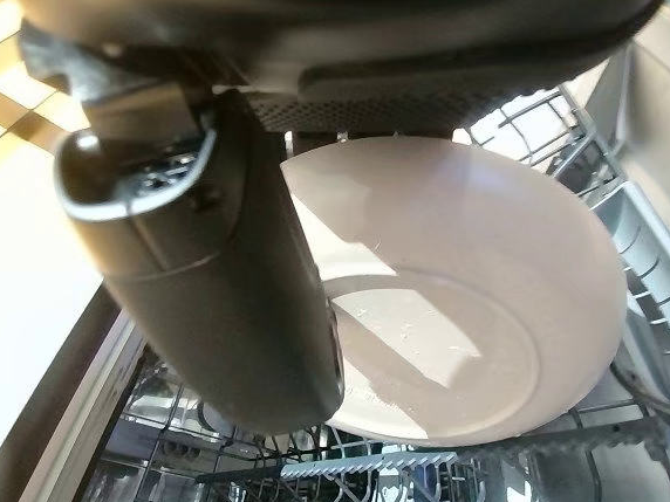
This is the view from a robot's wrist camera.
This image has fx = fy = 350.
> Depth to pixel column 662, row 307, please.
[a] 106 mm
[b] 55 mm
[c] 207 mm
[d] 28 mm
c
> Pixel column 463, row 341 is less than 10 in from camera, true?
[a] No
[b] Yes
b
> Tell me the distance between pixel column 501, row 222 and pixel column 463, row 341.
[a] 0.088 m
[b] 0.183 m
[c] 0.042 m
c
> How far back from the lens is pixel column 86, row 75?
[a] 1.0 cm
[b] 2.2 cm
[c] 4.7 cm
c
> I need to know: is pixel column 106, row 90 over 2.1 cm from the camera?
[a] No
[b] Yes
b
